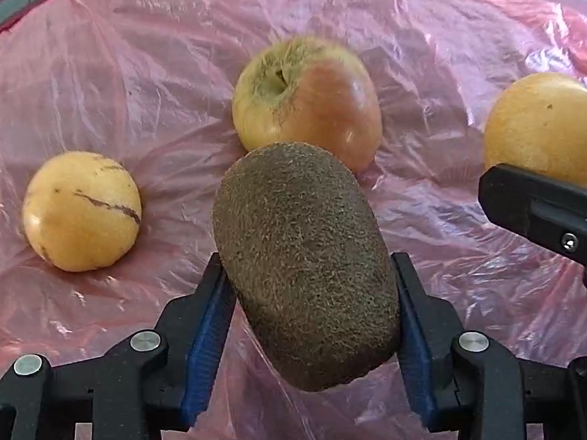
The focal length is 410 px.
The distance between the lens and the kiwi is 0.091 m.
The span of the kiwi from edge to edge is 0.040 m.
